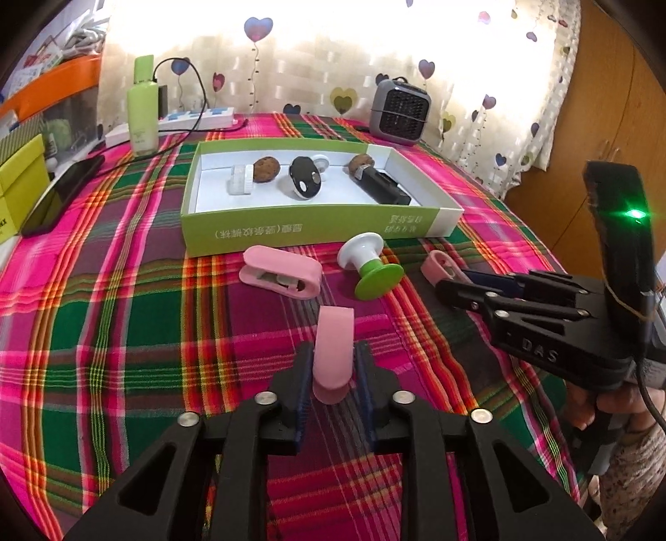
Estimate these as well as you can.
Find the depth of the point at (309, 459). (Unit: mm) 97
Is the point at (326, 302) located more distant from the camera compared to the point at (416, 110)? Nope.
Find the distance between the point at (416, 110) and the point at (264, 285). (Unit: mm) 469
